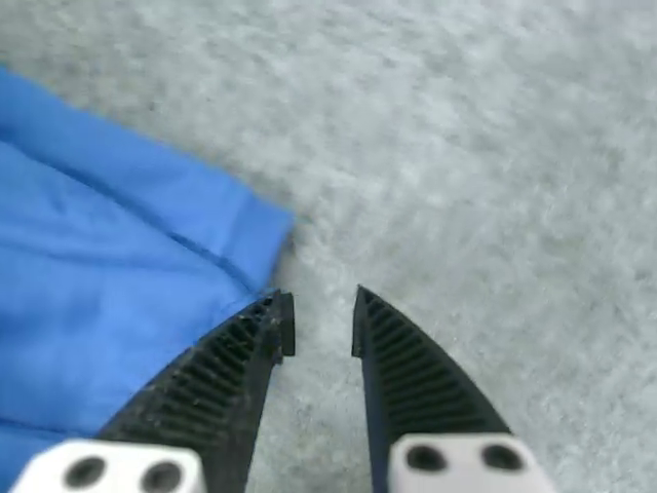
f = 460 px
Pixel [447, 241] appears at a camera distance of 17.8 centimeters.
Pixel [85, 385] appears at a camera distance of 17.3 centimeters.
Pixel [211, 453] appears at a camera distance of 7.9 centimeters.
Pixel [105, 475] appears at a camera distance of 7.1 centimeters.
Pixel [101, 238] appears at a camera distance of 15.8 centimeters.
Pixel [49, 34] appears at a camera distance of 15.2 centimeters.
